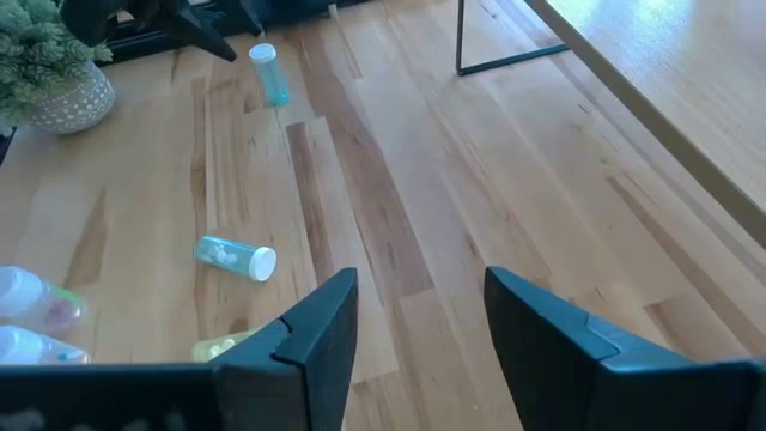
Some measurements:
Question: A gripper heading camera-left to come level with the bottle at [261, 53] halts here. Which error is this, stopped short or overshot?
Answer: stopped short

Question: Trimming one side off the image so that the bottle at [261, 53] is cut out, which side goes, the left or right?
Answer: left

Question: Which is nearer to bumping into the bottom border of the picture: the cap at [265, 256] or the bottle at [261, 53]?
Answer: the cap

Question: After a quarter turn to the left, which edge would the cap at [265, 256] be closer to, the bottom or top?
Answer: bottom

